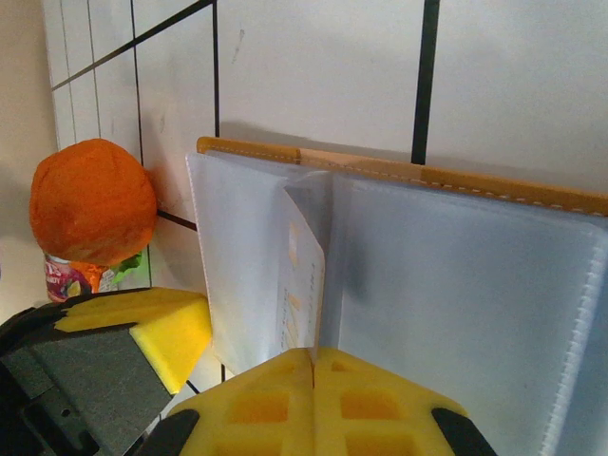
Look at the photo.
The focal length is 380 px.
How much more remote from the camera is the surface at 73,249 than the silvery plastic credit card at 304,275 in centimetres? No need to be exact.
9 cm
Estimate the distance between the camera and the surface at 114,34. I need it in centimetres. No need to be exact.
25 cm
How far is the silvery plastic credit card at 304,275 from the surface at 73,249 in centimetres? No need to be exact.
15 cm
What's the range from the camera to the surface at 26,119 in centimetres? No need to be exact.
50 cm
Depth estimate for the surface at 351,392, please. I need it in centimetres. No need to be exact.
7 cm
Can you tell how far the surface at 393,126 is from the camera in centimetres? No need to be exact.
9 cm
